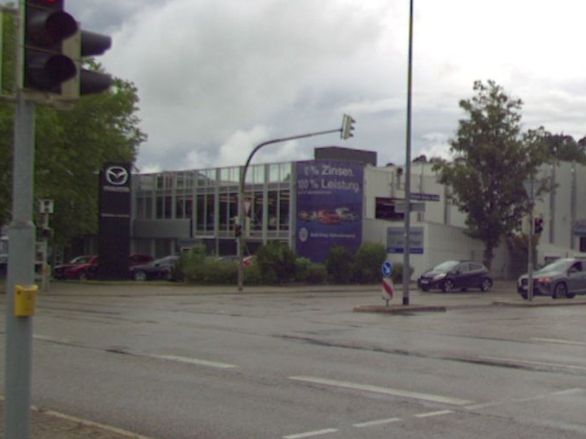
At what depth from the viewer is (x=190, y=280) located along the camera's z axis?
41.4 metres

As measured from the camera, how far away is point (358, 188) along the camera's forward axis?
4902 centimetres

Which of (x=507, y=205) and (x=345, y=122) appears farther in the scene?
(x=507, y=205)

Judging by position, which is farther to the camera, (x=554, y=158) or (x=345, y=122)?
(x=554, y=158)

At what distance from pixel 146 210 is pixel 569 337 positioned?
5061 centimetres

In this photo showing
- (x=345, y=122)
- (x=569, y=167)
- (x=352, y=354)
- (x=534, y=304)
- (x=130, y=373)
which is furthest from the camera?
(x=569, y=167)

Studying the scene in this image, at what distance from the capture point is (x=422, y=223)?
48798 mm

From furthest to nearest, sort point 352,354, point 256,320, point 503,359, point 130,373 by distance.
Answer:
point 256,320 → point 352,354 → point 503,359 → point 130,373

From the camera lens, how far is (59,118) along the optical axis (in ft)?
149

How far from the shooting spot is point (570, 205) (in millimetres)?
58095

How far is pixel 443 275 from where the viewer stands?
39.4 m

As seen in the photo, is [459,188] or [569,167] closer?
[459,188]

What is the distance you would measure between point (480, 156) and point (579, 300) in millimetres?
19731

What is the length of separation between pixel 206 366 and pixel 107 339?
4.81m

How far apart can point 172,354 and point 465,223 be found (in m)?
37.7

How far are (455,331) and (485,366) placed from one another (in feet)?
20.8

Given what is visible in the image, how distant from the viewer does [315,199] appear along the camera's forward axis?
48322 millimetres

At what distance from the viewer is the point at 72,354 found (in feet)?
44.7

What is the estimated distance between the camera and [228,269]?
40.8m

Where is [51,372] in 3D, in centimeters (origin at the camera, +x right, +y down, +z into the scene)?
(-283, 181, 1142)

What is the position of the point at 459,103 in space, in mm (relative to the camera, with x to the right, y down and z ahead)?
(9326, -6424, 48542)

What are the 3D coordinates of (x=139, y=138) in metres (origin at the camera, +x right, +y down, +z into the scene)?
(-7.87, -4.21, 49.66)

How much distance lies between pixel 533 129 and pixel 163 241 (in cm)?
2899
